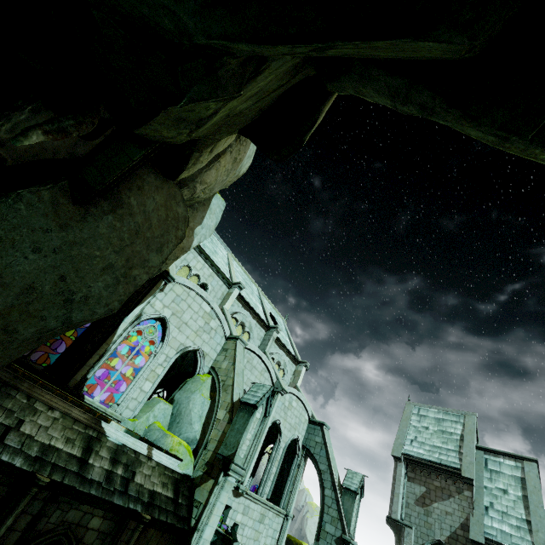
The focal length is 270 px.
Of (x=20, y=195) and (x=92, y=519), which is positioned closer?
(x=20, y=195)

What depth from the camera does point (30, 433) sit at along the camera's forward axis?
7.41 meters

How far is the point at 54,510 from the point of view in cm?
726

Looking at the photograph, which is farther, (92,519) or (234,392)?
(234,392)

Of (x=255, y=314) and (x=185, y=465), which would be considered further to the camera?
(x=255, y=314)

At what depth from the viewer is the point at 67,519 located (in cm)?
744

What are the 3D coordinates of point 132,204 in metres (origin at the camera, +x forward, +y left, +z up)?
(6.30, 3.24, 1.57)

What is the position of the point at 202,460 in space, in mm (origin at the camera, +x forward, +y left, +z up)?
(11719, 3021, -8075)

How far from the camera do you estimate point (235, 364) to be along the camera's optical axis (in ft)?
49.1

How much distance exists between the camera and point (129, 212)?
6289mm

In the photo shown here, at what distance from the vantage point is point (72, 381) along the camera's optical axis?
10633mm

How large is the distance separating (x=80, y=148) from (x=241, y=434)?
37.2 ft

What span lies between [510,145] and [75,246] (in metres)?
7.17

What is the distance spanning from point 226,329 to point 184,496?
8380 millimetres

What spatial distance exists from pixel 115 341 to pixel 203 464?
6490 mm

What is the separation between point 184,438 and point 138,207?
11.2 meters

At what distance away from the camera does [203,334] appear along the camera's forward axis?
16.0m

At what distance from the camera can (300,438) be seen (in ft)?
70.5

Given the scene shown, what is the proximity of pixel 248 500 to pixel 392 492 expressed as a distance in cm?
1184

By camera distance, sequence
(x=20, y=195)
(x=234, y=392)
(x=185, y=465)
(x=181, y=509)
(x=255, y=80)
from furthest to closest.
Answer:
(x=234, y=392) > (x=185, y=465) > (x=181, y=509) > (x=20, y=195) > (x=255, y=80)

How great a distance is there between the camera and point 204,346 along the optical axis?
15938mm

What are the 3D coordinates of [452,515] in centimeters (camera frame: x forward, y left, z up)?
(1853, -1225, -1653)

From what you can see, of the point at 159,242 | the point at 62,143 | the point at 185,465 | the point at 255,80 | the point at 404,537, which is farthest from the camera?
the point at 404,537
